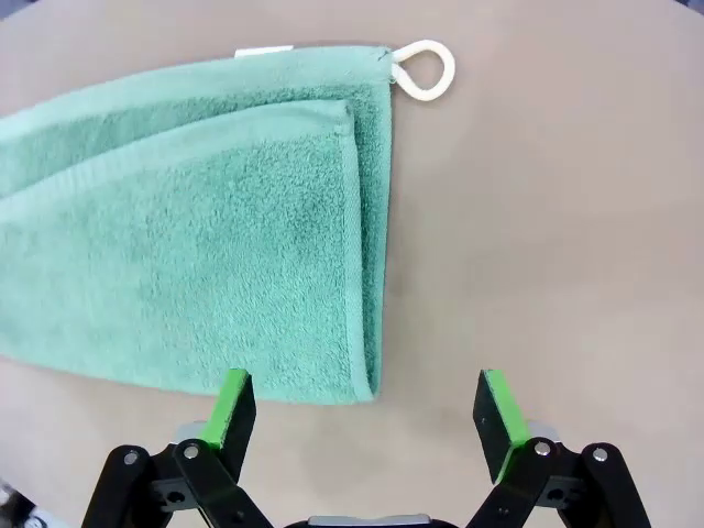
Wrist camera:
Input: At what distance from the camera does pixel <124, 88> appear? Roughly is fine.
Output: Roughly 19 centimetres.
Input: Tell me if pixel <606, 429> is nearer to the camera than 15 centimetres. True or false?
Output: false
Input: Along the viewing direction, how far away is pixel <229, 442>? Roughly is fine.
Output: About 10 centimetres.
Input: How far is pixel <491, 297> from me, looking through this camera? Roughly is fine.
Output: Around 19 centimetres.
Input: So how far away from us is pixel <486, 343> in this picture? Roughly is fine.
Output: The depth is 20 centimetres.
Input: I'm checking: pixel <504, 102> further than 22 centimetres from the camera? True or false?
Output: false
